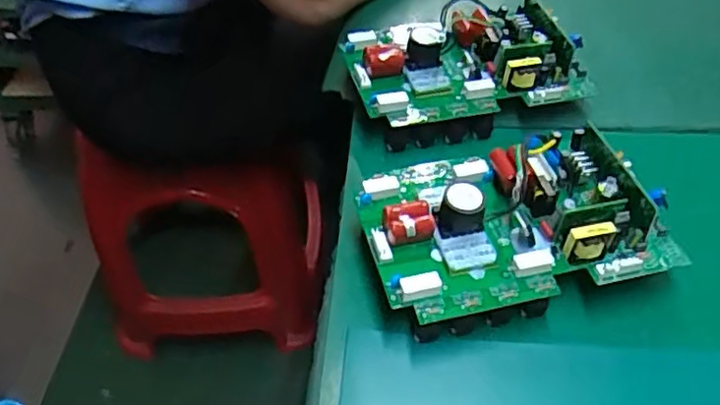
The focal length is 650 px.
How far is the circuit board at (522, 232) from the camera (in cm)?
40.2
